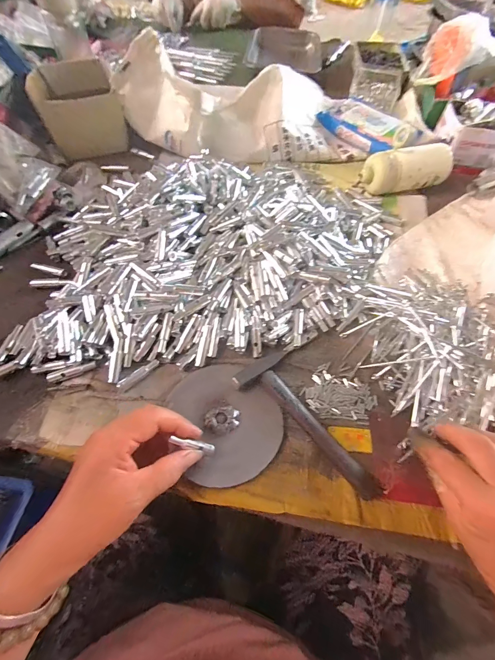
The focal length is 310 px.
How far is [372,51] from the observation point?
33.59 inches

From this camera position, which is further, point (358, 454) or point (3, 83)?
point (3, 83)

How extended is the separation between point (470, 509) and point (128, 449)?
0.902ft

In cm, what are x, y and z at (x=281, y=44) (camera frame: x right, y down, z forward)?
(9.9, -82.7, 89.0)

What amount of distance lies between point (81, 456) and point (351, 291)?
14.31 inches

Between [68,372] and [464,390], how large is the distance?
0.444 metres

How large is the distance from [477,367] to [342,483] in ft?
0.639

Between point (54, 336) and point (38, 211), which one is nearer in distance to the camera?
point (54, 336)

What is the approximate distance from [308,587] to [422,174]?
648 millimetres

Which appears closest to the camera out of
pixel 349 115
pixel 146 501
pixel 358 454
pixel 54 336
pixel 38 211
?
pixel 146 501

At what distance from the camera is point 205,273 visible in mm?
409

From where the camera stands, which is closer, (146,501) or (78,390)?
(146,501)

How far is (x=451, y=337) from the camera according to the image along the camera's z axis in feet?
1.131

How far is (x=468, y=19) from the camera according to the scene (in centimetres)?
62.5

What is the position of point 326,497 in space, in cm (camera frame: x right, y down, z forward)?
(7.7, 16.2, 29.8)

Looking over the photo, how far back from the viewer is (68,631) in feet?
1.198

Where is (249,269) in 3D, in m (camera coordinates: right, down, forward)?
(0.003, -0.080, 0.403)

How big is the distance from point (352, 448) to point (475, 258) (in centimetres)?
38.9

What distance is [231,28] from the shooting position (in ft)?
3.141

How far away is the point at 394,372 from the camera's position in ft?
1.211

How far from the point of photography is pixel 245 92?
0.549 metres

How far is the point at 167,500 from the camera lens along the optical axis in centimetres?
39.6

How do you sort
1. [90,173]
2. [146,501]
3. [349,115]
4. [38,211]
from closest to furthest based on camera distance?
[146,501]
[38,211]
[90,173]
[349,115]
